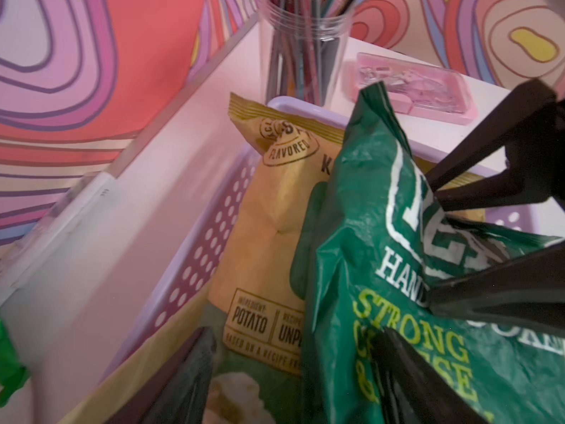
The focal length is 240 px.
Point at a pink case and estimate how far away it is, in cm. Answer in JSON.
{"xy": [428, 92], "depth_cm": 38.2}
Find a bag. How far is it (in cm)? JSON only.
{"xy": [381, 242], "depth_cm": 10.4}
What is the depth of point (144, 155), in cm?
29.2
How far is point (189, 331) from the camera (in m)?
0.125
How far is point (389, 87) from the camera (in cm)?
37.8
